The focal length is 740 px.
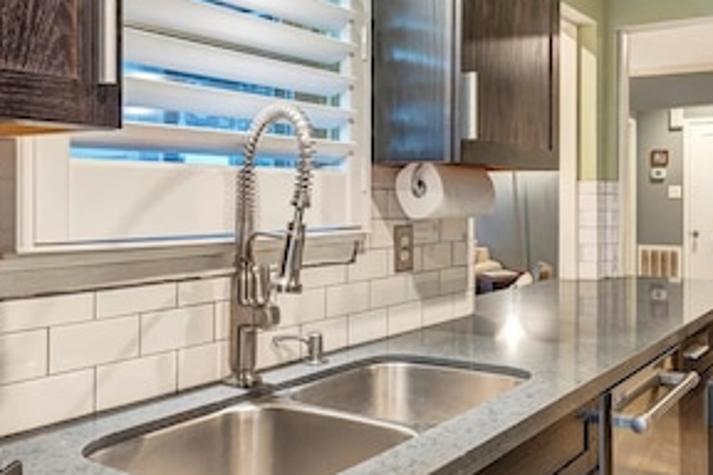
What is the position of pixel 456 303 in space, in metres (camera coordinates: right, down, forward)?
(0.31, 0.19, 2.22)

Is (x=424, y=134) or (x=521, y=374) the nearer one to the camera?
(x=521, y=374)

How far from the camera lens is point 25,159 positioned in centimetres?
122

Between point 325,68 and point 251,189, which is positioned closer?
point 251,189

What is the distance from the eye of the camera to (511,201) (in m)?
3.60

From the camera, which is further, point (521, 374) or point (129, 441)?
point (521, 374)

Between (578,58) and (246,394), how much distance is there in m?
2.51

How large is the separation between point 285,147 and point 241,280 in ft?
1.03

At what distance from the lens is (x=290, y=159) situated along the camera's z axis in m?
1.69

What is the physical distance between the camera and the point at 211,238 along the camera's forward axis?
1.51 metres

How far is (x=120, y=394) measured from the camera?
138 cm

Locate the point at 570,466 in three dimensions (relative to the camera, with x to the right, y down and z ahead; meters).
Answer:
(0.41, 0.43, 1.37)

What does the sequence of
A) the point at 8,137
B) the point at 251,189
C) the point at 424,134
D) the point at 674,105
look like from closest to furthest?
the point at 8,137
the point at 251,189
the point at 424,134
the point at 674,105

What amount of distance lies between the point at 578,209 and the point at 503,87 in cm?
159

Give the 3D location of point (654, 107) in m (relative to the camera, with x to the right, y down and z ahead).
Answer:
(2.68, -1.17, 6.22)

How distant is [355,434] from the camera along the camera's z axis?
1.34 meters

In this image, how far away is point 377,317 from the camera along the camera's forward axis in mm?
1937

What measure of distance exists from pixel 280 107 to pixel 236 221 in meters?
0.24

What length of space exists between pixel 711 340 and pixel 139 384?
5.62 feet

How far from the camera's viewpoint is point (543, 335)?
73.2 inches

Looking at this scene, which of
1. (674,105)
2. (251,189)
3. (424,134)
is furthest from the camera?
(674,105)

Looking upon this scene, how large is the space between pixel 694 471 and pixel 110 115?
1.92 metres

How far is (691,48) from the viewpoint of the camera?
5138 millimetres
